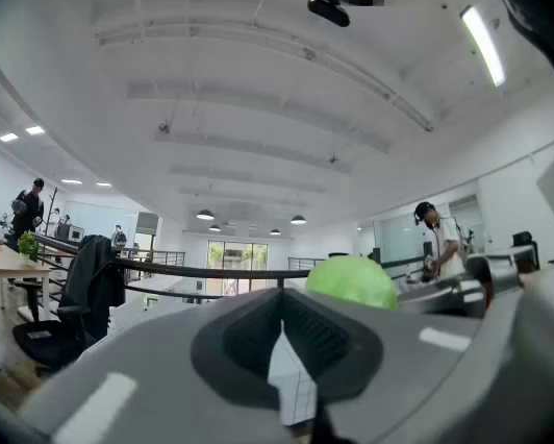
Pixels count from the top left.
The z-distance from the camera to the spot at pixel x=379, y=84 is 146 cm.
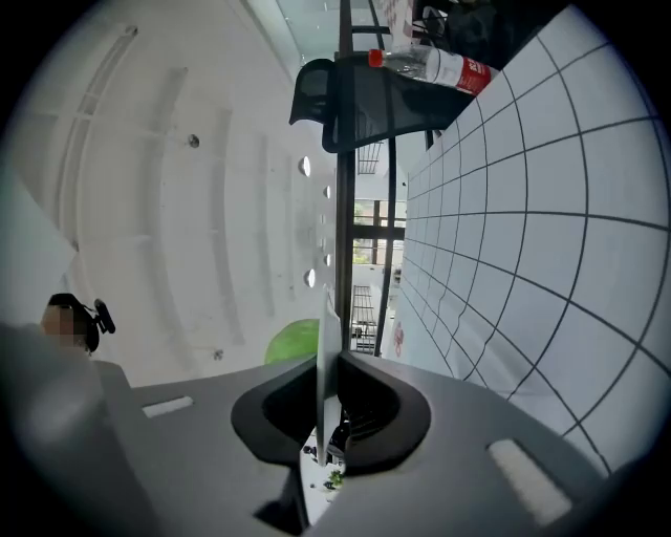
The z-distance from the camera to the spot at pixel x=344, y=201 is 63 cm.
